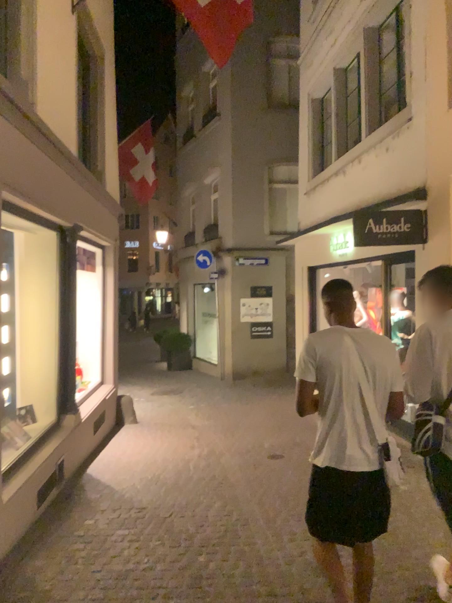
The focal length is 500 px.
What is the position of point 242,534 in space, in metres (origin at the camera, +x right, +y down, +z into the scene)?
(0.13, 1.76, 3.71)

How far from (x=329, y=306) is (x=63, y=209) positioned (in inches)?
122

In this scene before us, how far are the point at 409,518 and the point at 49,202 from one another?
3.84 meters

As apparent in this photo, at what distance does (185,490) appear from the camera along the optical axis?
15.1 ft

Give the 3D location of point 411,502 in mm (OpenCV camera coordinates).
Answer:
(1540, 1703, 4156)

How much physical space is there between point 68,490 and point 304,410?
302 cm

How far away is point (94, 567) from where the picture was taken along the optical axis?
10.5 ft

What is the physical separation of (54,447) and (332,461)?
10.3ft

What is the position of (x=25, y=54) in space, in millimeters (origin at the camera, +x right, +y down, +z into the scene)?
(-1533, -1852, 3883)

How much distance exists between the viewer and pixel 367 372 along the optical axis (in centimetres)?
231

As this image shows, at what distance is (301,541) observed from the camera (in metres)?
3.65

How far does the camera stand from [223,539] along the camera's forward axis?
363 centimetres

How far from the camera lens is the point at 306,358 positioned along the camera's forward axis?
7.74 feet

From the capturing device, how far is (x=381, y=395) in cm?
234

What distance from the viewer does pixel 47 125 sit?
4.36 metres

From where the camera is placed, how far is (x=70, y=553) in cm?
337
